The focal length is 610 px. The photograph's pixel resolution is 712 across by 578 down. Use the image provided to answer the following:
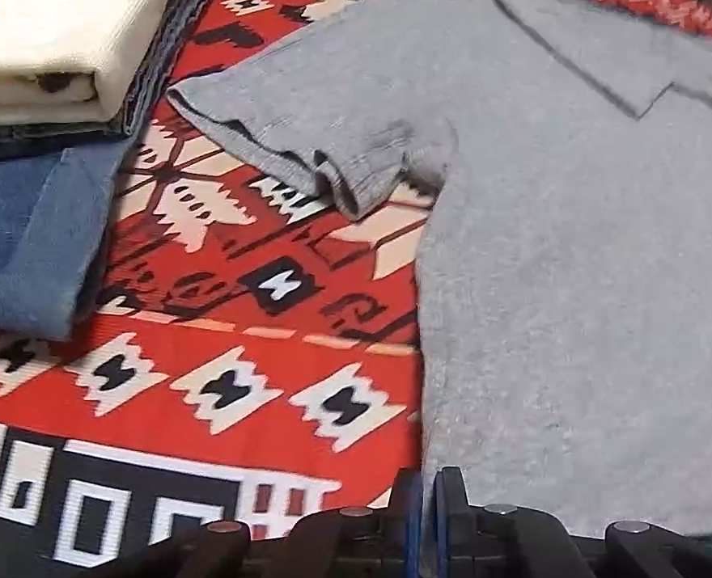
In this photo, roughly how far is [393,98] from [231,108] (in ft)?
0.28

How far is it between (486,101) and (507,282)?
12.4cm

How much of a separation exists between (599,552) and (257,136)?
0.24 m

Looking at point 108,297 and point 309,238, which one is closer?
point 108,297

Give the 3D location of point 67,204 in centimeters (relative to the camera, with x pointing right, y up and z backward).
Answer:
(-11.8, 3.6, -22.4)

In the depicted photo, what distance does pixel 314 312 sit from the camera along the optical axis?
0.768 ft

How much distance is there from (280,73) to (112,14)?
104 mm

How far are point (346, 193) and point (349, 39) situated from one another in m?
0.13

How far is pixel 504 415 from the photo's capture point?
210 mm

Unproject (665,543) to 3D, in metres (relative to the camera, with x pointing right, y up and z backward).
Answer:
(0.049, -0.041, -0.081)

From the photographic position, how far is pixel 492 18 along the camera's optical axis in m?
0.37

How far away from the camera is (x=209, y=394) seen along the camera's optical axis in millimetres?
211

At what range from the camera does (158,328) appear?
224 mm

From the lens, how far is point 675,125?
332mm

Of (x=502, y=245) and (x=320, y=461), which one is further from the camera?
(x=502, y=245)

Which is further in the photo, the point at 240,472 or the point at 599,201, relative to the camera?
the point at 599,201

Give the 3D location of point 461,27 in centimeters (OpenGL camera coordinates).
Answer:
(6.3, 17.0, -35.9)

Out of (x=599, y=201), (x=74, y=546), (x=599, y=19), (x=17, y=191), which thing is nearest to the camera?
(x=74, y=546)

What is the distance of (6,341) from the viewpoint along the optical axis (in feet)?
0.70

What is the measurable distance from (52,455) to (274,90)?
206 mm

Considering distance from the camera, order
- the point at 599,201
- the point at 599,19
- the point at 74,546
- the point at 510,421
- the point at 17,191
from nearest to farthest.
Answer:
the point at 74,546, the point at 510,421, the point at 17,191, the point at 599,201, the point at 599,19

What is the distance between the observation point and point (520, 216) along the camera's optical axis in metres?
0.27

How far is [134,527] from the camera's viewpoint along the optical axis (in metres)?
0.18
